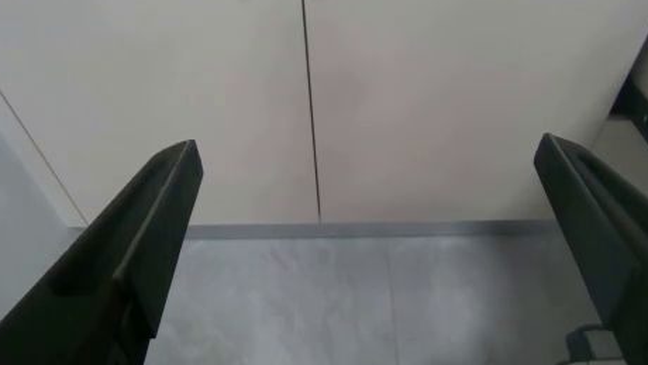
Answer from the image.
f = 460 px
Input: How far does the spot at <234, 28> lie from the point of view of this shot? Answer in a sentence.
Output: The distance between the lens and the spot at <234, 28> is 51.8 cm.
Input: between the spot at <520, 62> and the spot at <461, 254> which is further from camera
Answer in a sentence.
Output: Looking at the spot at <520, 62> and the spot at <461, 254>, the one further back is the spot at <461, 254>.
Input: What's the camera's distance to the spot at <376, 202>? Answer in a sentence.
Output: From the lens, the spot at <376, 202> is about 73.8 cm away.
